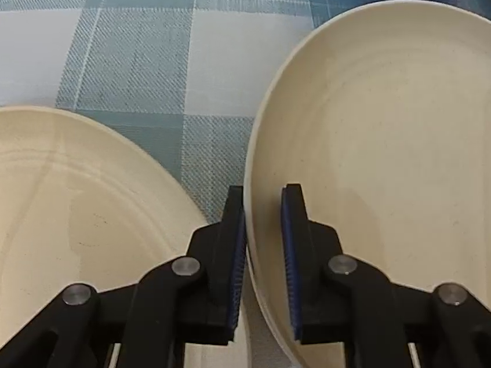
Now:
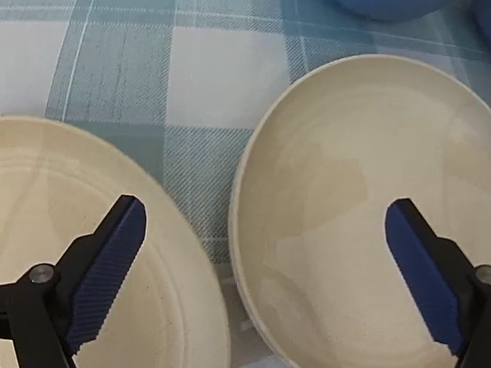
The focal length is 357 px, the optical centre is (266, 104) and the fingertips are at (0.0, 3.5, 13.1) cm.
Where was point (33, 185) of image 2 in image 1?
[42, 179]
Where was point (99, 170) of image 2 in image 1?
[110, 163]
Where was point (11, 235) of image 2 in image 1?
[19, 230]
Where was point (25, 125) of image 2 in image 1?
[33, 115]
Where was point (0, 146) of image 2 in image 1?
[7, 138]
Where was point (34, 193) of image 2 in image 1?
[43, 187]
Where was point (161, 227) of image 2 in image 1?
[178, 224]
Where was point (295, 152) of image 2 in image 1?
[321, 120]
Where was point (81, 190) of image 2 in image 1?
[92, 185]
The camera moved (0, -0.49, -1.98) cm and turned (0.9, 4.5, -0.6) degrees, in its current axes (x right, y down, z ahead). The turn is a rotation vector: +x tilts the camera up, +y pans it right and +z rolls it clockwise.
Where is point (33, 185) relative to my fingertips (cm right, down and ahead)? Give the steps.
In image 1: (42, 179)
Lens distortion: too large to triangulate
Estimated depth ≈ 17.5 cm
Right of the camera ≈ -13.8 cm
Down from the camera ≈ 4.8 cm
From the fingertips = (right, down, depth) − fingertips = (-13.8, 4.8, 17.5) − (0.0, 3.5, 13.1) = (-13.8, 1.3, 4.4) cm
Between the fingers? no
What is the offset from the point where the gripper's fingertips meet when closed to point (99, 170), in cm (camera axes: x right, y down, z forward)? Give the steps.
In image 1: (110, 163)
Lens distortion: too large to triangulate
Estimated depth ≈ 18.2 cm
Right of the camera ≈ -9.4 cm
Down from the camera ≈ 3.7 cm
From the fingertips = (right, down, depth) − fingertips = (-9.4, 3.7, 18.2) − (0.0, 3.5, 13.1) = (-9.4, 0.2, 5.1) cm
Between the fingers? no
